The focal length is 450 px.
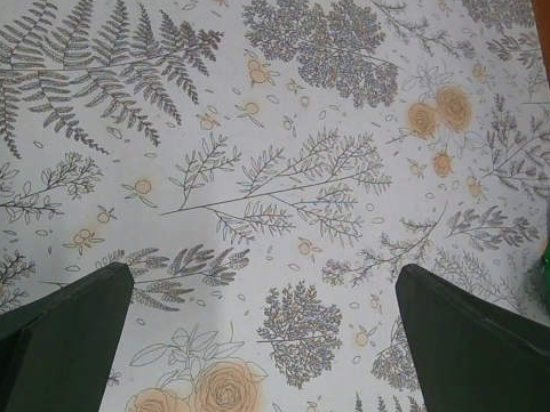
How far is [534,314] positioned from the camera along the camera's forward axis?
0.370m

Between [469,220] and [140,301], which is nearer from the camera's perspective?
[140,301]

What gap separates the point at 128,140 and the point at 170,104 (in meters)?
0.035

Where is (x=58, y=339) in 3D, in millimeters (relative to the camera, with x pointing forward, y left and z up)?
(99, 49, -30)

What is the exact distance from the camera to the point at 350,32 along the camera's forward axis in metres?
0.338

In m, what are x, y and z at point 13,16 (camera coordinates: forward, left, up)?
(0.237, 0.140, 0.101)

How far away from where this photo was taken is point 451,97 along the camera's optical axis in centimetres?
37.4

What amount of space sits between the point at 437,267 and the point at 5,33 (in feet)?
1.029

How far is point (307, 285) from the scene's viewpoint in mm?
282

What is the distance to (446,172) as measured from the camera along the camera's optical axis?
355 mm

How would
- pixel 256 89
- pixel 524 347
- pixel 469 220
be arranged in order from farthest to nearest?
pixel 469 220
pixel 256 89
pixel 524 347

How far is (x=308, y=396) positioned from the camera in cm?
26.8

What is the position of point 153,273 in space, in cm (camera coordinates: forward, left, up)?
(24.3, 6.7, -3.7)

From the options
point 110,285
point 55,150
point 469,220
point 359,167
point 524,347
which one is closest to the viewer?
point 524,347

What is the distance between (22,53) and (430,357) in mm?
244

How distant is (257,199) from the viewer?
27.9cm

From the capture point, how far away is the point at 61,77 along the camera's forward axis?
241mm

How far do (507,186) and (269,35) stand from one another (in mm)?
241

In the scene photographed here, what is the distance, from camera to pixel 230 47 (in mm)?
291

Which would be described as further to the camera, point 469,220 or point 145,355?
point 469,220

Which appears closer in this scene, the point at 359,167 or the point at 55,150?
the point at 55,150

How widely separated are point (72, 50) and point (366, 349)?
0.838ft

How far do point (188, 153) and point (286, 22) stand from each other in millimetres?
125
